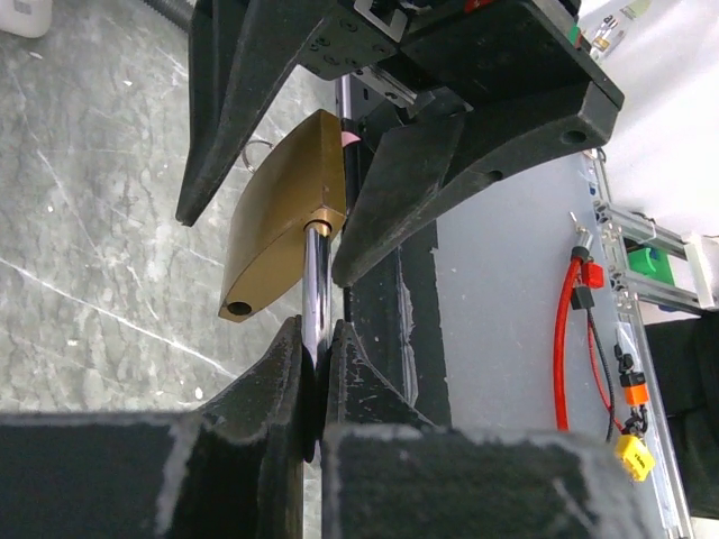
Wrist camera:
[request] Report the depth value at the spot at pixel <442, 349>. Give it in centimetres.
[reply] 51.8 cm
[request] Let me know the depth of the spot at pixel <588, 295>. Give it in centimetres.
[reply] 69.7 cm
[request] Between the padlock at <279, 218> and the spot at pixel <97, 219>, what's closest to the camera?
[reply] The padlock at <279, 218>
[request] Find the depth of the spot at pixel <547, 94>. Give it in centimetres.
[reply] 16.0 cm
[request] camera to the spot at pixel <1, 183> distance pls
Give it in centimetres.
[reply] 32.8 cm
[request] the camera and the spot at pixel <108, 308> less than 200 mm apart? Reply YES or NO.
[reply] NO
